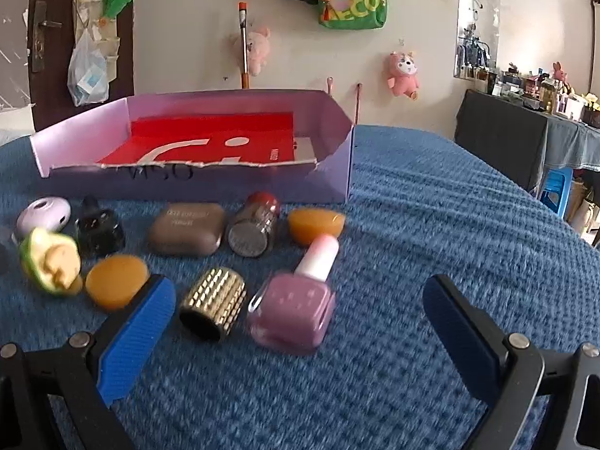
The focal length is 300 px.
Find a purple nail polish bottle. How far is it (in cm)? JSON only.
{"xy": [290, 313], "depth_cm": 12.3}
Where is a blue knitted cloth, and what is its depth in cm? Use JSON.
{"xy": [380, 408], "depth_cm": 9.4}
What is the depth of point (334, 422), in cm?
9.0
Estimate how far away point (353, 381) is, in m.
0.11
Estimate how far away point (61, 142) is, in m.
0.27
